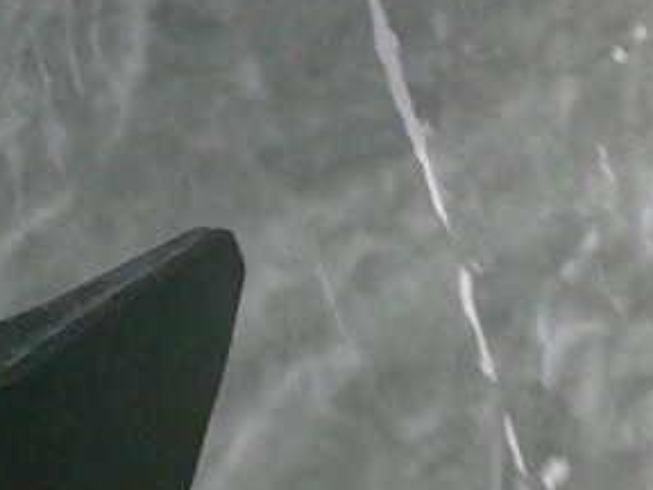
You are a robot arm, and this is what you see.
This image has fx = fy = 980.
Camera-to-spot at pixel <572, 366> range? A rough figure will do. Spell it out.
Twenty-seven centimetres.
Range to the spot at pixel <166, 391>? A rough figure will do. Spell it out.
Thirteen centimetres.
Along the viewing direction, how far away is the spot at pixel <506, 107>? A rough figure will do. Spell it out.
Twenty-seven centimetres.
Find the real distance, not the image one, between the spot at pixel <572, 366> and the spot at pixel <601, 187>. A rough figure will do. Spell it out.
Five centimetres.
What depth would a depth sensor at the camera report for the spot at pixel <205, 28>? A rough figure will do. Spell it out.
Twenty-four centimetres.
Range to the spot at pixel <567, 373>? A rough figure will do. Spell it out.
Twenty-seven centimetres.
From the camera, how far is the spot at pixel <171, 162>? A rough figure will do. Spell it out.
Twenty-four centimetres.
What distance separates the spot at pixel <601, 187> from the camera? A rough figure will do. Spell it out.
Twenty-eight centimetres.
